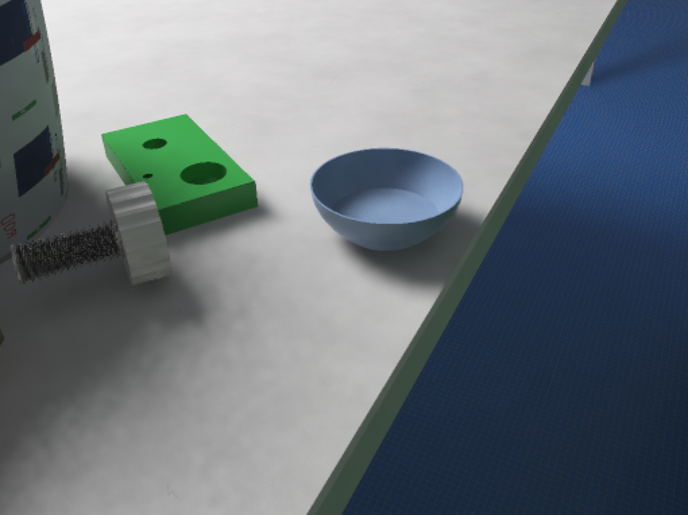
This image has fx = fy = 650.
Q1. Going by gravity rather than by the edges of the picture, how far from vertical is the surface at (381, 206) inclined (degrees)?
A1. ~90 deg

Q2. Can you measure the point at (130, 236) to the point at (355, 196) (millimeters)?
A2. ~135 mm

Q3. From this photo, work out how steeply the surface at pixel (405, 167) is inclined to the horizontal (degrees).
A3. ~66 deg

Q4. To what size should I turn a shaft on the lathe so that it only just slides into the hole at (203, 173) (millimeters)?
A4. ~27 mm

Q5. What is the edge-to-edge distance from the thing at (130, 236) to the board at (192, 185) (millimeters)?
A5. ~7 mm

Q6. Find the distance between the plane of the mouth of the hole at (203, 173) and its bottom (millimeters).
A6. ~10 mm

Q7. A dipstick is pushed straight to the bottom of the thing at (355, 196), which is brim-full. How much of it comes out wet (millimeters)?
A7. ~21 mm

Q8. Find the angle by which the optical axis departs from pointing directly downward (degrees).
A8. ~54 deg

